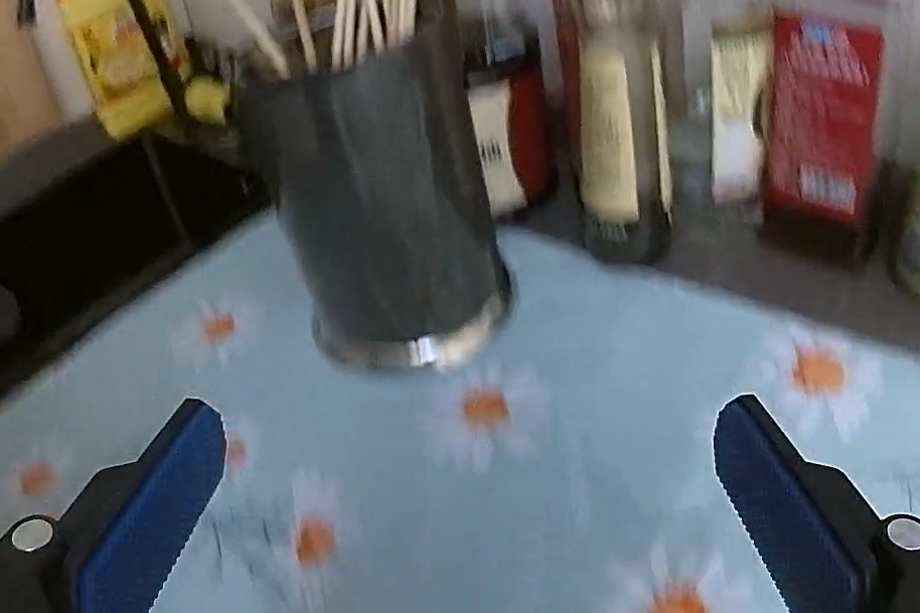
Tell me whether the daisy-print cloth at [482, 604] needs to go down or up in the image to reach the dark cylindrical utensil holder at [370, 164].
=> Up.
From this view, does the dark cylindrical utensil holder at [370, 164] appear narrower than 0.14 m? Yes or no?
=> Yes.
